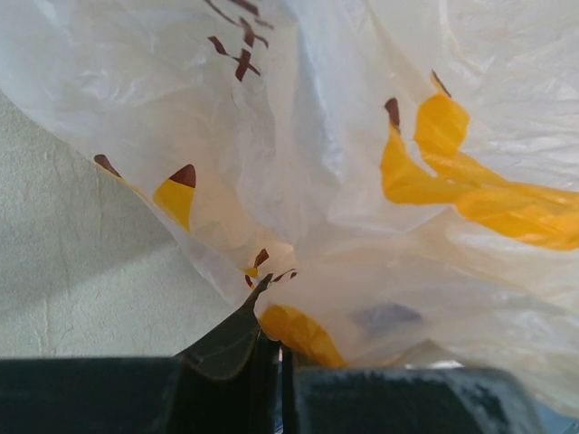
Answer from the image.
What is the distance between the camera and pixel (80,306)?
roughly 165 millimetres

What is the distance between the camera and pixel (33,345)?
roughly 161 millimetres

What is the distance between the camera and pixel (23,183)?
roughly 140 millimetres

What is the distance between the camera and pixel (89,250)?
roughly 159 millimetres

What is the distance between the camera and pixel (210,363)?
roughly 72 millimetres

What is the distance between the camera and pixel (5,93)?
roughly 129 millimetres

